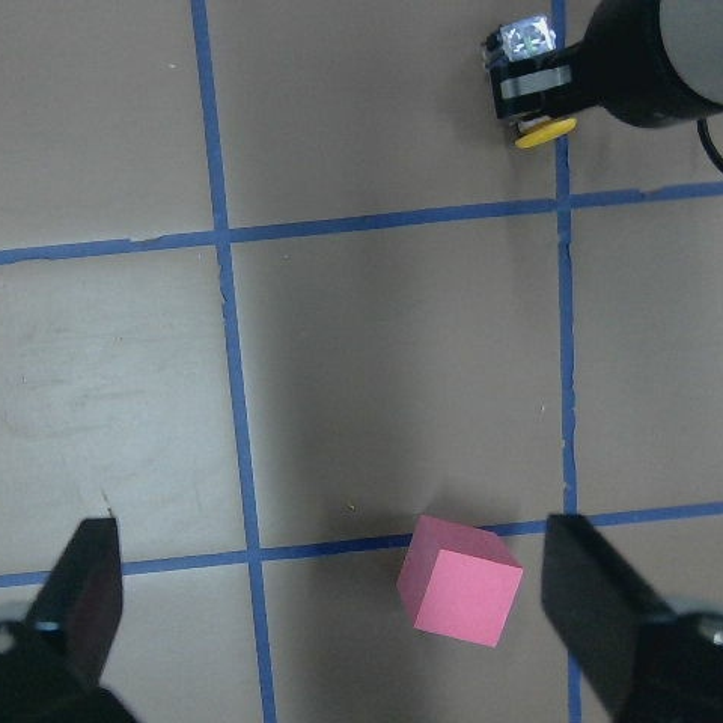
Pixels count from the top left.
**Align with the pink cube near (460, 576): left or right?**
Right

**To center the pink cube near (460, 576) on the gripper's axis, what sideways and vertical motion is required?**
103 millimetres right and 169 millimetres down

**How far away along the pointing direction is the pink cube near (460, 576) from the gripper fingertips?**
Around 287 millimetres

